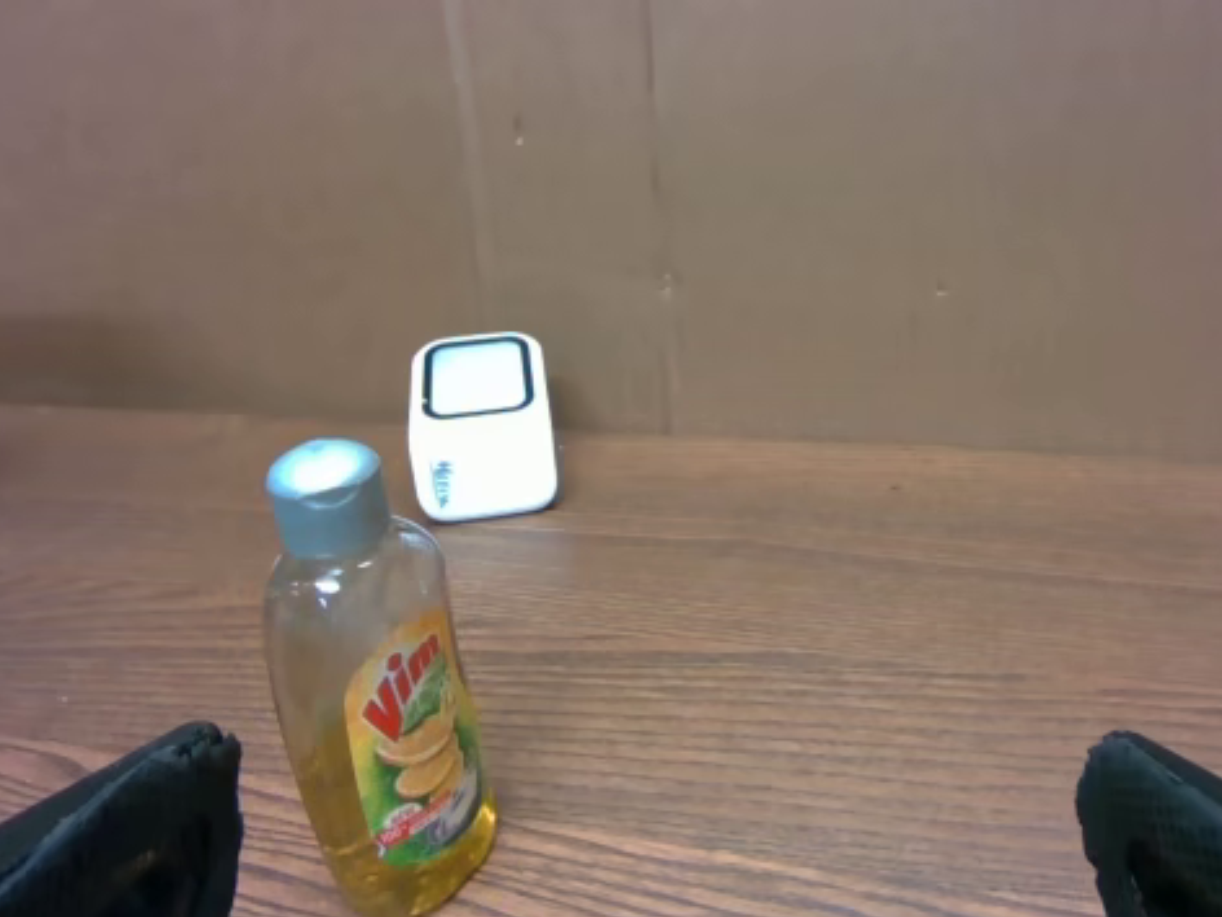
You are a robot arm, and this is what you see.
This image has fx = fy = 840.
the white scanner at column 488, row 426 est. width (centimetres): 9
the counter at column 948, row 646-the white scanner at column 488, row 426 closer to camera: counter
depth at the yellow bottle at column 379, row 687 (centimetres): 25
